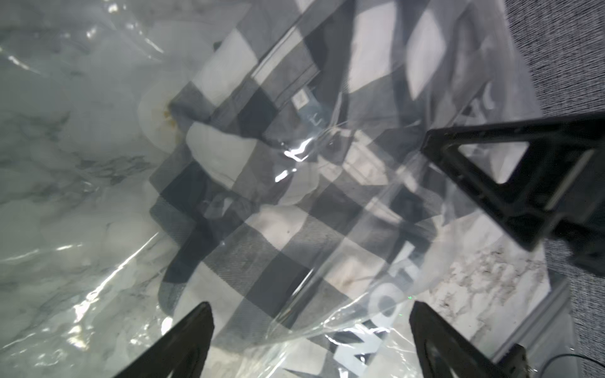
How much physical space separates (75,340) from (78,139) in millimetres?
127

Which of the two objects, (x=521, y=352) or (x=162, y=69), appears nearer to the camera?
(x=162, y=69)

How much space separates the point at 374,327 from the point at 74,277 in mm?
265

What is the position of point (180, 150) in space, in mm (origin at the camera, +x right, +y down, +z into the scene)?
(-99, -30, 163)

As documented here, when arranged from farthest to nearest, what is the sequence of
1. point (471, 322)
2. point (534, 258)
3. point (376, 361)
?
point (534, 258) > point (471, 322) > point (376, 361)

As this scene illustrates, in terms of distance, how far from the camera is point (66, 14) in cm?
14.0

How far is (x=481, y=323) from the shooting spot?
1.086 ft

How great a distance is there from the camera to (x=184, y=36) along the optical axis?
167mm

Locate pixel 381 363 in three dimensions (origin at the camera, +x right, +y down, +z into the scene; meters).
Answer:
(0.085, 0.189, 0.248)

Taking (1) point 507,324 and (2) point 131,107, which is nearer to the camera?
(2) point 131,107

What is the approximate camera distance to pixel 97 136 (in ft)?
0.481

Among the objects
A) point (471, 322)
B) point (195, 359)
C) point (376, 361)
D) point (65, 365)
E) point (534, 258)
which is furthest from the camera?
point (534, 258)

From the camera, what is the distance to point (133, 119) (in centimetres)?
15.4

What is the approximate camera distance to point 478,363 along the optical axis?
0.060 metres

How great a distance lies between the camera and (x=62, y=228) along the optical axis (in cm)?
14.0

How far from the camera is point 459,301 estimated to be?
30.8cm

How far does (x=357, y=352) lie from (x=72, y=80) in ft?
1.076

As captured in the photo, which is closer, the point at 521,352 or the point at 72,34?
the point at 72,34

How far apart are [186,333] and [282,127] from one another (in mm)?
136

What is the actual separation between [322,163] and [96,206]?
169 millimetres

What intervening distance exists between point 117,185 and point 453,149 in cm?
22.6

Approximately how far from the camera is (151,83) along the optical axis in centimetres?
15.8

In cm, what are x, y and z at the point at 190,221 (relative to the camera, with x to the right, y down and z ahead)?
(-8.9, 2.0, 15.9)
